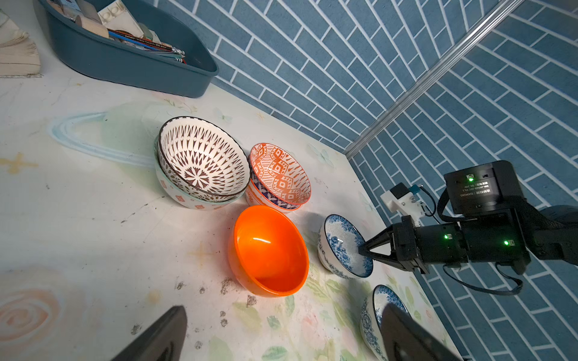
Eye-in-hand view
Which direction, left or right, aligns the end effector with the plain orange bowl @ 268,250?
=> Left!
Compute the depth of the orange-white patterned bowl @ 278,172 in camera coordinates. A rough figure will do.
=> 15 in.
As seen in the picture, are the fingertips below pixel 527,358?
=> No.
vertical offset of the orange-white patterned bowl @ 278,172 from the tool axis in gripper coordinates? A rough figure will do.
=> It's 2 in down in the gripper's frame.
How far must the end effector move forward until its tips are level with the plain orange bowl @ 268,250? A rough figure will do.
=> Still 6 in.
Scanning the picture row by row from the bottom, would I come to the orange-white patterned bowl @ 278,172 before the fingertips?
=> No.
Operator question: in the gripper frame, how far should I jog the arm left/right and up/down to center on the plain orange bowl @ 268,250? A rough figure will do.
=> Move 1 in left and 4 in down.
